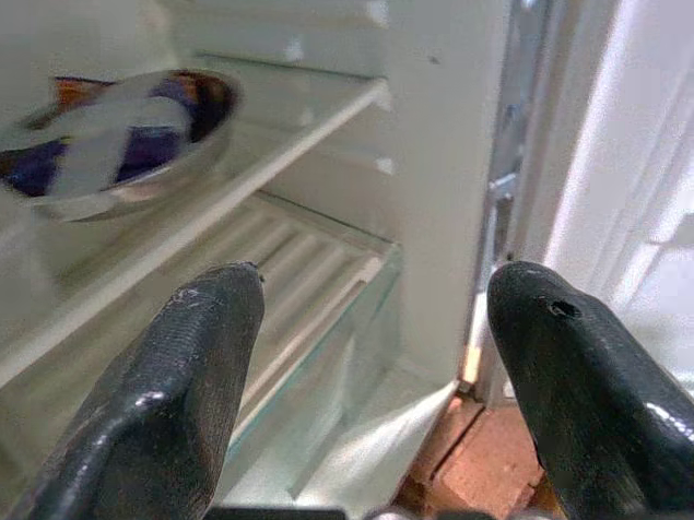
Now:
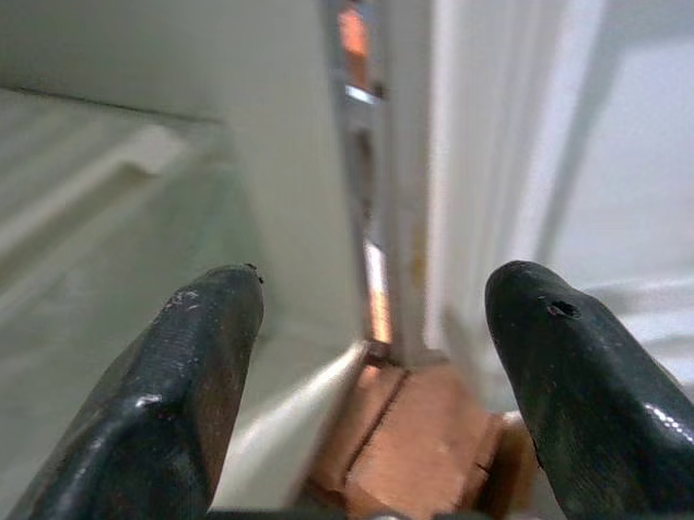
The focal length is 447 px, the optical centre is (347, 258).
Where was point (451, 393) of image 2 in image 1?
[516, 429]
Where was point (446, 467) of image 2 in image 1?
[507, 480]
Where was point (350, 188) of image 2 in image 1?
[471, 297]
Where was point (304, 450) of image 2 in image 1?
[412, 451]
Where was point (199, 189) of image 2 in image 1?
[381, 287]
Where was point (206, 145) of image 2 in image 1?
[389, 264]
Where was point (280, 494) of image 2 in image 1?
[396, 477]
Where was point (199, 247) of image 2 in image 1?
[372, 318]
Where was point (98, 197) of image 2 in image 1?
[345, 301]
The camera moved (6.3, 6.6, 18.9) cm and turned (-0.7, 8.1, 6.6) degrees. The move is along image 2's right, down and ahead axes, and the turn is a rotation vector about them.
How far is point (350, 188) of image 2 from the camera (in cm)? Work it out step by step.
Same point in image 1: (471, 297)
Lens distortion: small
Without the rotation = (471, 297) rotated by (0.7, -8.1, -6.6) degrees = (408, 280)
Parallax in y = 280 - 188 = 92 px
Pixels from centre = 280 - 258 = 22 px
Depth = (focal length * move down - pixels from centre * move ahead) / parallax = (447 * 6.6 - 22 * 18.9) / 92 = (2950.2 - 415.8) / 92 = 2534.4 / 92 = 27.5 cm
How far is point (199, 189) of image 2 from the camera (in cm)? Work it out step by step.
Same point in image 1: (381, 287)
Lens distortion: small
Without the rotation = (381, 287) rotated by (0.7, -8.1, -6.6) degrees = (321, 281)
Parallax in x = 321 - 199 = 122 px
Pixels from centre = 321 - 347 = -26 px
Depth = (focal length * move right - pixels from centre * move ahead) / parallax = (447 * 6.3 - (-26) * 18.9) / 122 = (2816.1 - (-491.4)) / 122 = 3307.5 / 122 = 27.1 cm
